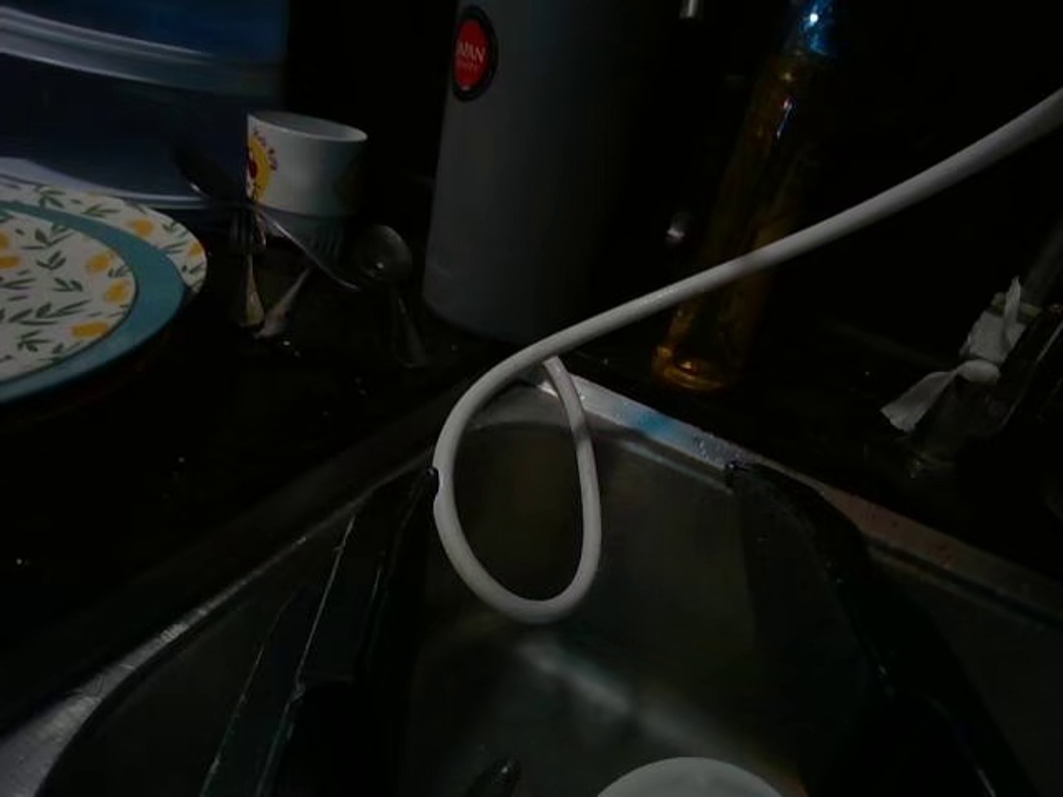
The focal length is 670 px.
The cup @ [304, 158] — how wide is it in reality? Report lengths in cm. -> 7.7
What is the distance between the camera and the cup @ [304, 158]? Report lengths in cm. -> 46.6
How far away does the white hose @ [1042, 117] sit from the point where this was shot? Report lengths in cm. -> 24.1
